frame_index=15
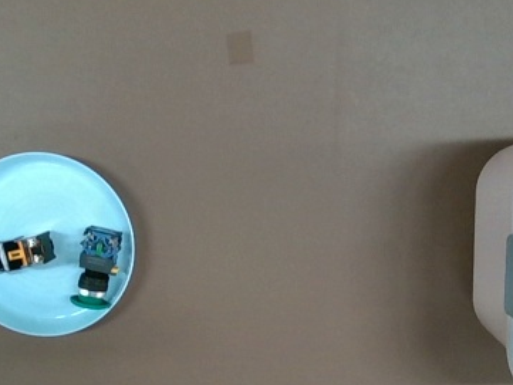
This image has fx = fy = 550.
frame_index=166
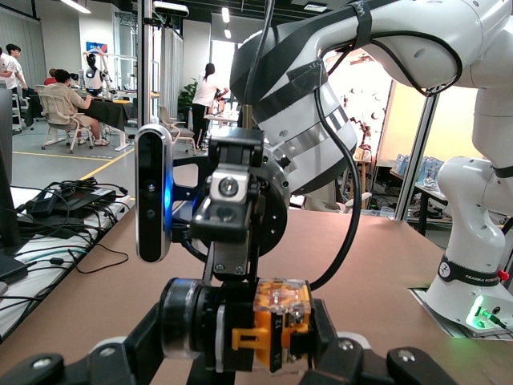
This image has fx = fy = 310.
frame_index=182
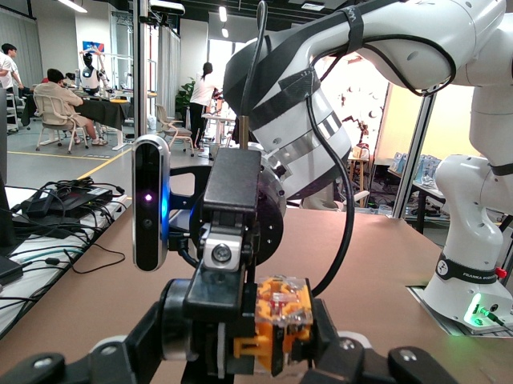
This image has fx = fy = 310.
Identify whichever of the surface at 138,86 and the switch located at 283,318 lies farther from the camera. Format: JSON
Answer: {"estimate": "surface at 138,86"}
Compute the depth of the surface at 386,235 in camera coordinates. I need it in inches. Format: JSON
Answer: {"estimate_in": 51.4}
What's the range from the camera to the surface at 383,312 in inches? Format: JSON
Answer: {"estimate_in": 31.4}
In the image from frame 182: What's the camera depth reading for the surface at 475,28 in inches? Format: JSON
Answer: {"estimate_in": 15.6}
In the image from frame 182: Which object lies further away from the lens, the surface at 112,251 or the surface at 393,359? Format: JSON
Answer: {"estimate": "surface at 112,251"}
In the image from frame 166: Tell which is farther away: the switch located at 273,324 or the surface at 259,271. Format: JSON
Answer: {"estimate": "surface at 259,271"}
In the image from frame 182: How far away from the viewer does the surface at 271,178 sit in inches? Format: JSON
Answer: {"estimate_in": 12.1}
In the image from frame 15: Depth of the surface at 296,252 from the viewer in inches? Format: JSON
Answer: {"estimate_in": 22.1}
